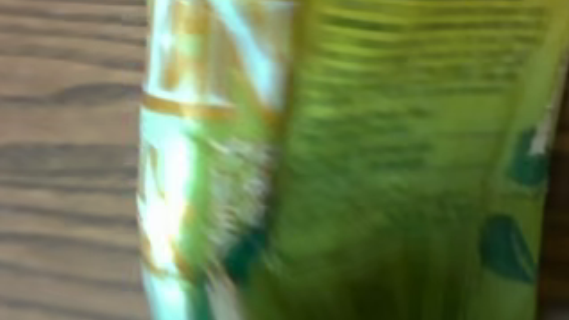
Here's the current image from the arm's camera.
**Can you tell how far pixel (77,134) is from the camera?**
approx. 13.2 centimetres

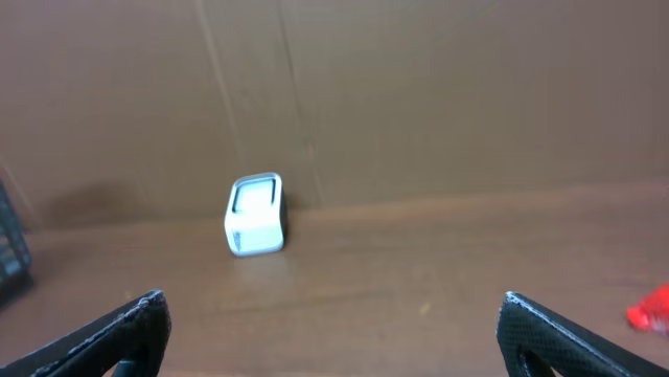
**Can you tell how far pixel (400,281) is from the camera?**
approx. 41.7 centimetres

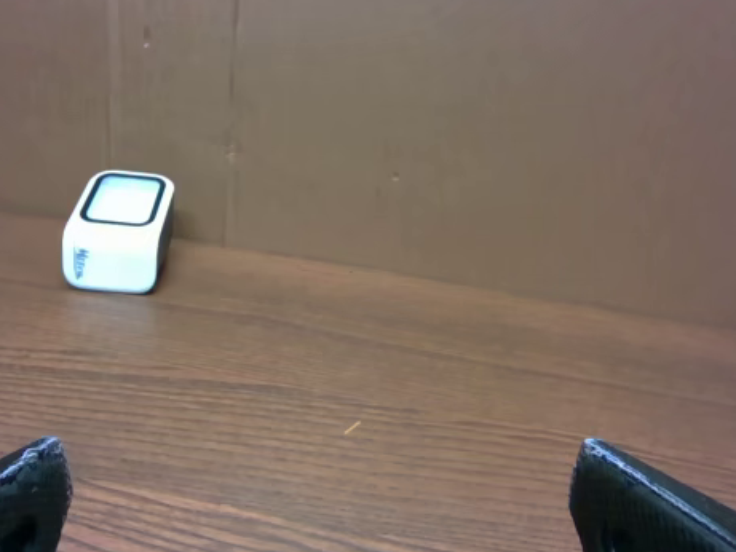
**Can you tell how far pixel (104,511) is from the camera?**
approx. 27.5 centimetres

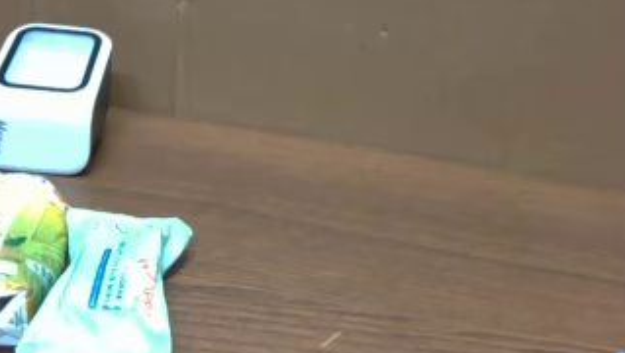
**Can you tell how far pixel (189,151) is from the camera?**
approx. 57.8 centimetres

